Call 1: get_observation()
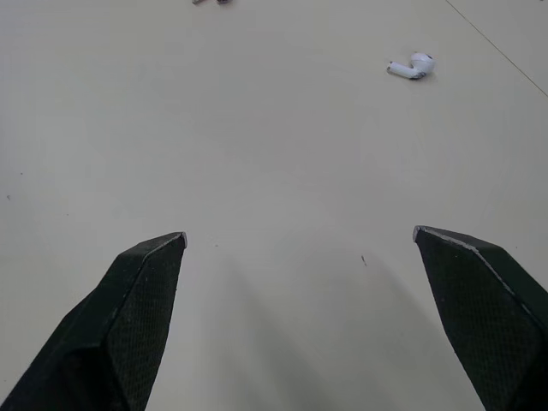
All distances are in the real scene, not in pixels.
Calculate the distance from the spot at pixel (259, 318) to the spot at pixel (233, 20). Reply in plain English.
It's about 0.20 meters.
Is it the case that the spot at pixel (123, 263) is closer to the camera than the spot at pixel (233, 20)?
Yes.
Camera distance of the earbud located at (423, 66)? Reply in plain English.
Roughly 0.22 meters.
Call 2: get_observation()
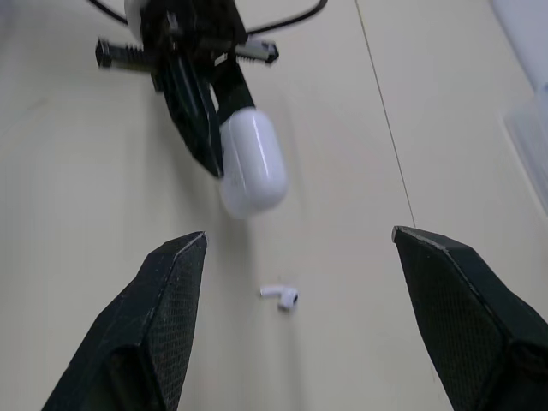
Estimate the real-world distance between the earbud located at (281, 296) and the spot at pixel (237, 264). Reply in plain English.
Somewhere around 0.04 meters.
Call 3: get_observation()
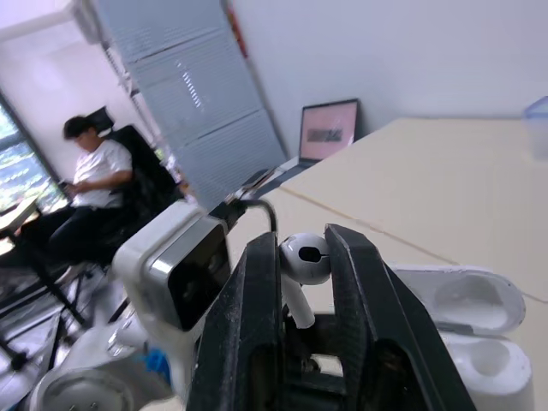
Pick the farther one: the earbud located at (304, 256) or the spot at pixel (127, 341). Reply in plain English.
Looks like the spot at pixel (127, 341).
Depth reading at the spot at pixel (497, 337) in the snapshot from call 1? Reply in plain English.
About 0.07 meters.
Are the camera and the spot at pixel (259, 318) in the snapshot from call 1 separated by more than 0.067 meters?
Yes.
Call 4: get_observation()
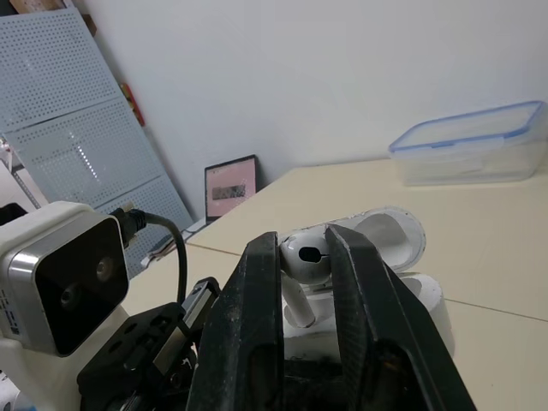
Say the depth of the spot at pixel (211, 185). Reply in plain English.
The depth is 1.13 meters.
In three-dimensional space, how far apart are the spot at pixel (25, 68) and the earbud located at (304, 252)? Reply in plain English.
Approximately 1.31 meters.
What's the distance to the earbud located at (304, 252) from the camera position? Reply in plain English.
Approximately 0.10 meters.
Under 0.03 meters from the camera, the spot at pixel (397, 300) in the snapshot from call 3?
No.
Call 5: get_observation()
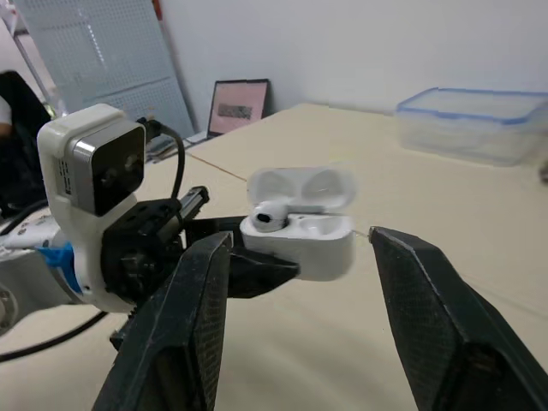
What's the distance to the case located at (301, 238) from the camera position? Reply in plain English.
Around 0.14 meters.
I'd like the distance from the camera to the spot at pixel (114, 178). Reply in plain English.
Looks like 0.17 meters.
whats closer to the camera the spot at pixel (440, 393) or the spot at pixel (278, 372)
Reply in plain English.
That's the spot at pixel (440, 393).
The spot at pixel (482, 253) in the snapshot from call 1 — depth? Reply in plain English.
It's 0.07 meters away.
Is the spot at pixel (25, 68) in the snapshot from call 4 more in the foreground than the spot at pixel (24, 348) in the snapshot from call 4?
No.
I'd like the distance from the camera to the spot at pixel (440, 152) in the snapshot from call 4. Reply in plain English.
Roughly 0.50 meters.
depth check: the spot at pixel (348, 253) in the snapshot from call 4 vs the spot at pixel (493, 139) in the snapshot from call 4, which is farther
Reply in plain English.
The spot at pixel (493, 139) in the snapshot from call 4, it's more distant.
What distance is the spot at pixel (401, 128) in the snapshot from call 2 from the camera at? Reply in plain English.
The depth is 0.40 meters.
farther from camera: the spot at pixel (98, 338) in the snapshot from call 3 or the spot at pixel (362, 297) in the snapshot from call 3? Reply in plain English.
The spot at pixel (98, 338) in the snapshot from call 3 is deeper.
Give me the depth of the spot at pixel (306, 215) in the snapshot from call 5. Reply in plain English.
The depth is 0.15 meters.
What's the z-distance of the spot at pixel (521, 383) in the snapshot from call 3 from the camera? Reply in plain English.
About 0.09 meters.
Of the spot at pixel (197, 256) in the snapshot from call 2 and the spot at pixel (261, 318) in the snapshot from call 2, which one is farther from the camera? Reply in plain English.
The spot at pixel (261, 318) in the snapshot from call 2 is the more distant one.
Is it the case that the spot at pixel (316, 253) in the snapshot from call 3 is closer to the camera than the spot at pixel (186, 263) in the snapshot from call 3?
Yes.
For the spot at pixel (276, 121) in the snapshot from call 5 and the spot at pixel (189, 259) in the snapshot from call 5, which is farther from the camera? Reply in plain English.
It would be the spot at pixel (276, 121) in the snapshot from call 5.
